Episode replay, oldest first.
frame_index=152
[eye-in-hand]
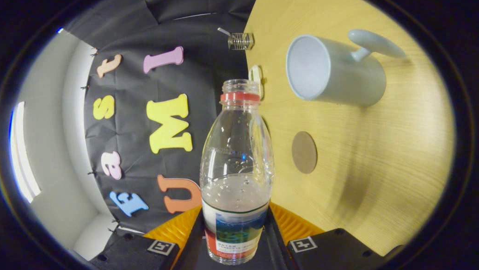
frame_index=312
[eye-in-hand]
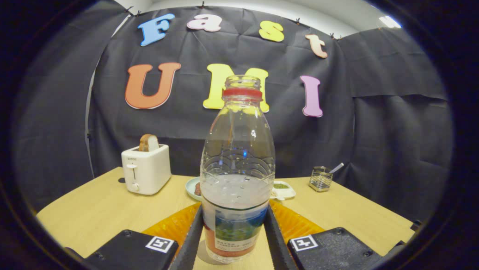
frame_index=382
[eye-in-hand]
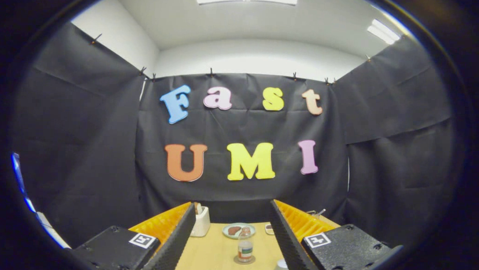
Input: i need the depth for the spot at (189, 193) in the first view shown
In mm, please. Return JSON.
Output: {"value_mm": 804}
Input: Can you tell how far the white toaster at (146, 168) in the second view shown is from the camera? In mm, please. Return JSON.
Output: {"value_mm": 413}
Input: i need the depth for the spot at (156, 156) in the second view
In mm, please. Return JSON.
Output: {"value_mm": 483}
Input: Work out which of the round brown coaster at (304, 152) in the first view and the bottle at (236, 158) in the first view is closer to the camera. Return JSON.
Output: {"value": "bottle"}
